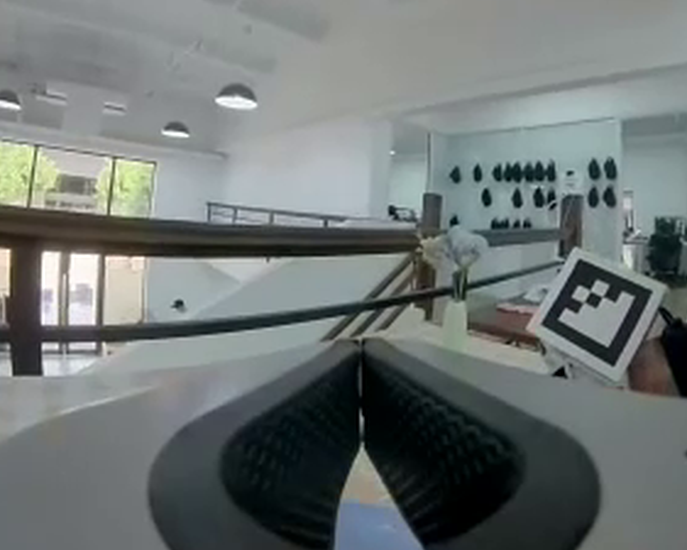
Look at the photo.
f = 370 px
| camera-nearest of pixel (631, 50) and pixel (74, 157) | pixel (631, 50) |
| pixel (631, 50) distance from pixel (94, 174) (m) | 8.40 |
| pixel (235, 187) distance from viewpoint (m) | 6.87 |
| pixel (79, 392) distance from lens (m) | 0.54 |
| pixel (94, 174) range from camera (m) | 6.38 |
| distance from camera to pixel (658, 174) (m) | 5.19 |
| depth reading for pixel (40, 147) (m) | 5.61 |
| Distance (pixel (235, 187), pixel (658, 174)) (m) | 7.91 |
